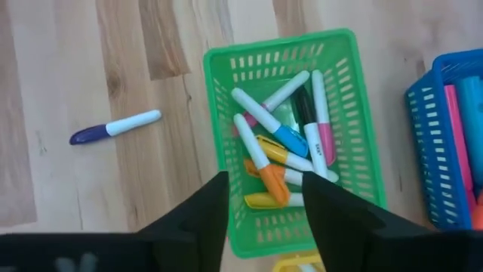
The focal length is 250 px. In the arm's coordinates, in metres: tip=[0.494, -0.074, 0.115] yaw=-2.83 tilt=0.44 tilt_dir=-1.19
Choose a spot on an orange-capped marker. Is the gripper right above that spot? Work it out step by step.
Orange-capped marker: at (277, 188)
Where the gripper would land: (258, 168)
Gap right in the image ≈ 0.016 m
Gap up in the image ≈ -0.018 m
Image right, in the arm's axes = (cos(yaw), sin(yaw)) = (cos(-2.83), sin(-2.83)) = (-0.952, -0.307)
Image up, in the arm's axes = (-sin(yaw), cos(yaw)) = (0.307, -0.952)
Move = gap right × image right + gap up × image up = 0.016 × (-0.952, -0.307) + (-0.018) × (0.307, -0.952) = (-0.021, 0.012) m
Goal = tip + move = (0.494, -0.074) + (-0.021, 0.012) = (0.473, -0.062) m
Length of the move = √((-0.021)² + 0.012²) = 0.024 m
Lined up (within 0.02 m)? 0.024 ≥ 0.02, so no
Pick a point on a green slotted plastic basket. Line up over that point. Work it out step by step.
Green slotted plastic basket: at (253, 66)
Where the gripper would land: (258, 168)
Gap right in the image ≈ -0.004 m
Gap up in the image ≈ 0.085 m
Image right, in the arm's axes = (cos(yaw), sin(yaw)) = (cos(-2.83), sin(-2.83)) = (-0.952, -0.307)
Image up, in the arm's axes = (-sin(yaw), cos(yaw)) = (0.307, -0.952)
Move = gap right × image right + gap up × image up = -0.004 × (-0.952, -0.307) + 0.085 × (0.307, -0.952) = (0.030, -0.080) m
Goal = tip + move = (0.494, -0.074) + (0.030, -0.080) = (0.524, -0.154) m
Length of the move = √(0.030² + (-0.080)²) = 0.085 m
Lined up before moving (within 0.02 m)? 0.085 ≥ 0.02, so no
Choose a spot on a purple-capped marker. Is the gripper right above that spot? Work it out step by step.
Purple-capped marker: at (98, 132)
Where the gripper would land: (258, 168)
Gap right in the image ≈ -0.151 m
Gap up in the image ≈ 0.032 m
Image right, in the arm's axes = (cos(yaw), sin(yaw)) = (cos(-2.83), sin(-2.83)) = (-0.952, -0.307)
Image up, in the arm's axes = (-sin(yaw), cos(yaw)) = (0.307, -0.952)
Move = gap right × image right + gap up × image up = -0.151 × (-0.952, -0.307) + 0.032 × (0.307, -0.952) = (0.154, 0.016) m
Goal = tip + move = (0.494, -0.074) + (0.154, 0.016) = (0.648, -0.058) m
Length of the move = √(0.154² + 0.016²) = 0.155 m
Lined up (within 0.02 m)? 0.155 ≥ 0.02, so no
